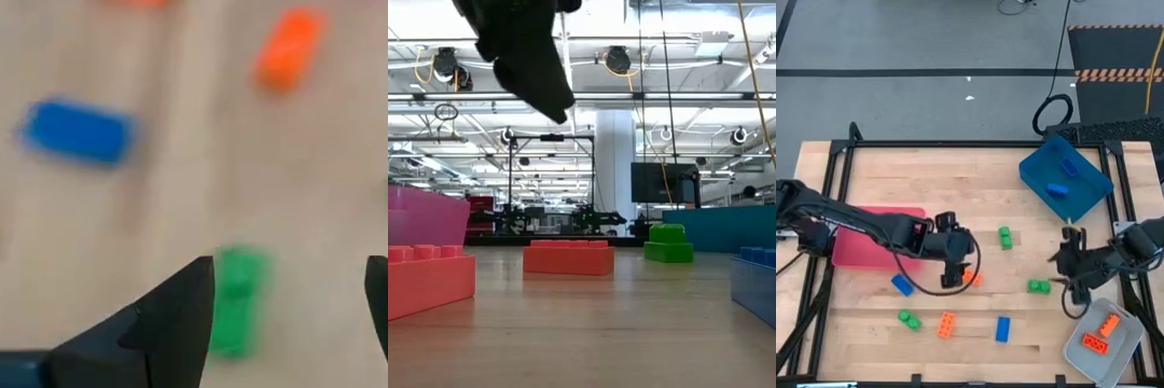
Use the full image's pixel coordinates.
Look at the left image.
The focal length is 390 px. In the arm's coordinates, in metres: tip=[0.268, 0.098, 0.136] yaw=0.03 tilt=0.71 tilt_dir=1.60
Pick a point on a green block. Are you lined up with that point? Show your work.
Green block: at (236, 301)
Spot straight below the gripper: (270, 314)
Error right in the image ≈ -0.020 m
Error up in the image ≈ 0.004 m
Image right, in the arm's axes = (cos(yaw), sin(yaw)) = (cos(0.03), sin(0.03)) = (1.000, 0.030)
Image up, in the arm's axes = (-sin(yaw), cos(yaw)) = (-0.030, 1.000)
Move = error right * image right + error up * image up = -0.020 * (1.000, 0.030) + 0.004 * (-0.030, 1.000) = (-0.020, 0.003) m
Goal = tip + move = (0.268, 0.098) + (-0.020, 0.003) = (0.248, 0.101) m
Distance to move = sqrt((-0.020)^2 + 0.003^2) = 0.02022 m
Lined up (within 0.02 m)? 0.02022 >= 0.02, so no
